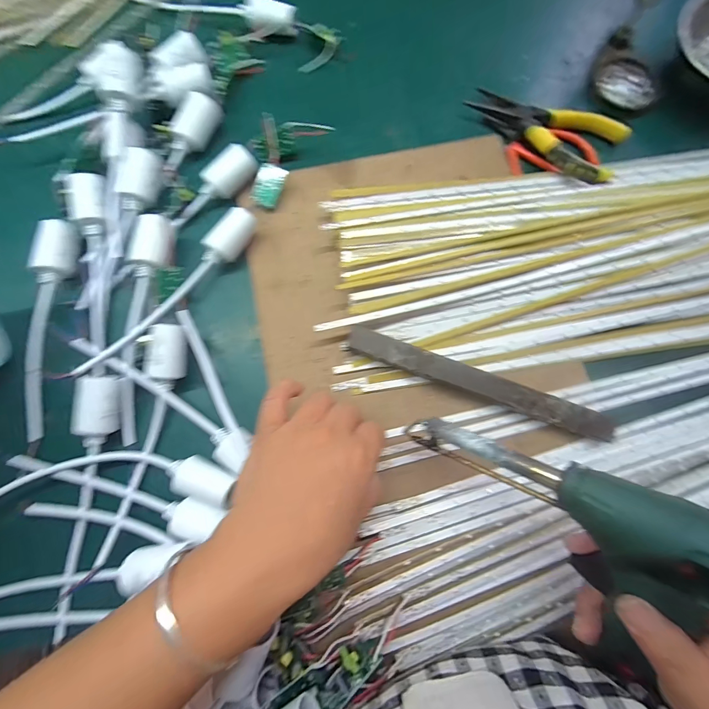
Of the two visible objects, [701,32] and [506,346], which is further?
[701,32]

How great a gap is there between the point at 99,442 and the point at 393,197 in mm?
322

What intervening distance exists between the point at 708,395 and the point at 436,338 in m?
0.227

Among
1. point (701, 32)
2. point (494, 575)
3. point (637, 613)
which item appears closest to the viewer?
point (637, 613)

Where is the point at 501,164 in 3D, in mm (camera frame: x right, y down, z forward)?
(143, -185, 335)

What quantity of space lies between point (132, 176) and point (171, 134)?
0.056 m

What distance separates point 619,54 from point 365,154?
0.284 metres

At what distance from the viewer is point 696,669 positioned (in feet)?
0.535

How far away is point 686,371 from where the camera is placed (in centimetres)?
28.9

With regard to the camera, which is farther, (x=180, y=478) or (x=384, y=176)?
(x=384, y=176)

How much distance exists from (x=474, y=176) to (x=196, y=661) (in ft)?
1.328

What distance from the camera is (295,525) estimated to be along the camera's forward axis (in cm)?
18.7

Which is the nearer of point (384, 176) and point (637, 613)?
point (637, 613)

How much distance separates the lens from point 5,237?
39.1 centimetres

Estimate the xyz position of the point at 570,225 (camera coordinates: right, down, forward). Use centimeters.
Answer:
(18.6, -11.1, 29.7)

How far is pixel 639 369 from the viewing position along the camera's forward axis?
0.295 m

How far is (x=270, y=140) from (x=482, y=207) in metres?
0.199

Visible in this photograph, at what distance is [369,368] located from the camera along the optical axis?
29.1cm

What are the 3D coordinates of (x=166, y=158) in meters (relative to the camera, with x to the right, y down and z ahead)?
(-0.177, -0.184, 0.324)

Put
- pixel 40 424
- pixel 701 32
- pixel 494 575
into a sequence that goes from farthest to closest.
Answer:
pixel 701 32 → pixel 40 424 → pixel 494 575

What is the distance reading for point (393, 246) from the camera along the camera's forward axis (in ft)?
0.974

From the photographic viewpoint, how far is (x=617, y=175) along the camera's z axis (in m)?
0.328

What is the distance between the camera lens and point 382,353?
27.8cm
